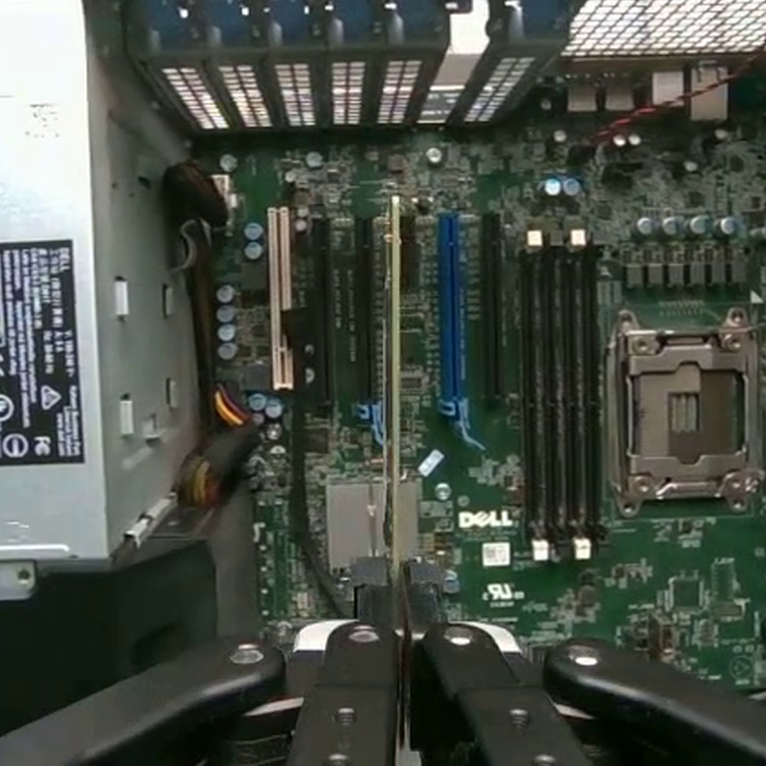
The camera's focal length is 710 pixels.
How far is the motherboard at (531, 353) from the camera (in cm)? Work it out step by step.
Real size ≈ 27.2 cm
Opposite edges: (527, 105), (537, 651)
Size in pixels = √((537 − 527)² + (651 − 105)²) = 546 px
Depth = focal length × real size ÷ size in pixels = 710 × 27.2 ÷ 546 = 35.4 cm
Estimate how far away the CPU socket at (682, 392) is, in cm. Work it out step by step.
Real size ≈ 8.3 cm
Opposite edges: (681, 331), (686, 497)
Size in pixels = √((686 − 681)² + (497 − 331)²) = 166 px
Depth = focal length × real size ÷ size in pixels = 710 × 8.3 ÷ 166 = 35.5 cm
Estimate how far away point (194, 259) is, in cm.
30.9
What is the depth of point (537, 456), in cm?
35.2
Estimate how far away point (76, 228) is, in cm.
20.4
